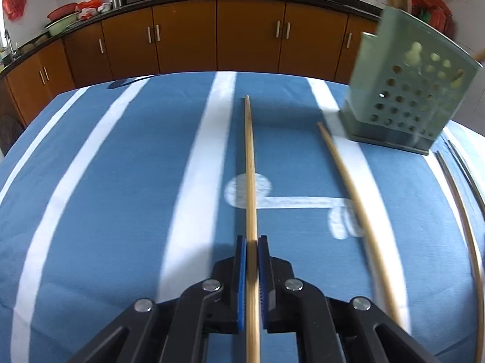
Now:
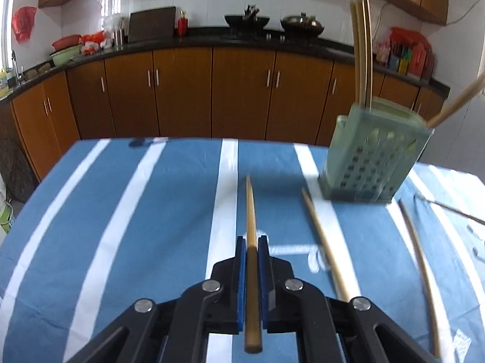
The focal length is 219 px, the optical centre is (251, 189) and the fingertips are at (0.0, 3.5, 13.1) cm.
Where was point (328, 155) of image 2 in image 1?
[350, 87]
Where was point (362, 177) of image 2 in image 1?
[398, 111]
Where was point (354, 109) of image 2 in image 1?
[388, 12]
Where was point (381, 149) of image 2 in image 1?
[423, 74]
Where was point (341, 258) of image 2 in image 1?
[376, 217]
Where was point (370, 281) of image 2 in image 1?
[415, 254]
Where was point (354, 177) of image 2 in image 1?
[388, 109]
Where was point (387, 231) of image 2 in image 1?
[428, 187]
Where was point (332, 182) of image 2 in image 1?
[360, 114]
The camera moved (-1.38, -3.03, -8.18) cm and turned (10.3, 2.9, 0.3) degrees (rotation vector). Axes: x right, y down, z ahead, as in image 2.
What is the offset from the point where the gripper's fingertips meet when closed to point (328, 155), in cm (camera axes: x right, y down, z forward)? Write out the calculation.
Match in image 1: (350, 87)
Lens distortion: too large to triangulate
Estimated depth ≈ 30.1 cm
Right of the camera ≈ 11.1 cm
Down from the camera ≈ -5.0 cm
From the fingertips = (right, down, depth) - fingertips = (11.1, -5.0, 30.1) - (0.0, 3.5, 13.1) = (11.1, -8.5, 17.0) cm
Is that point where the fingertips would close? no
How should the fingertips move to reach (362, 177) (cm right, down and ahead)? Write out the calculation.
Match in image 1: (398, 111)
Lens distortion: too large to triangulate
Estimated depth ≈ 27.5 cm
Right of the camera ≈ 15.3 cm
Down from the camera ≈ -1.7 cm
From the fingertips = (right, down, depth) - fingertips = (15.3, -1.7, 27.5) - (0.0, 3.5, 13.1) = (15.3, -5.2, 14.4) cm
Is that point where the fingertips would close? no
